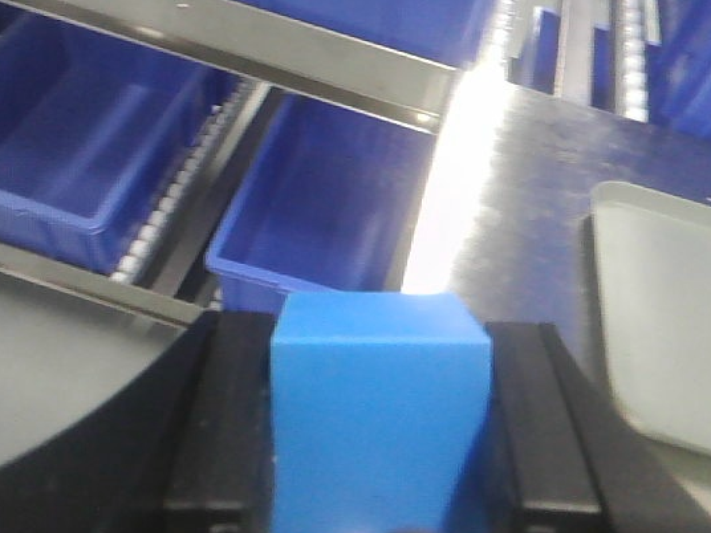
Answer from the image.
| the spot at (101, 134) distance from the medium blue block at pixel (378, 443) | 140.4 centimeters |
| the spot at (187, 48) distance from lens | 77.1 centimeters |
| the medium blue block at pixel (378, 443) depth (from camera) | 10.4 centimeters |
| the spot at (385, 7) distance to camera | 66.0 centimeters |
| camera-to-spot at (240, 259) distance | 112.8 centimeters |
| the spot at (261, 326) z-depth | 11.1 centimeters |
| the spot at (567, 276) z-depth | 48.1 centimeters |
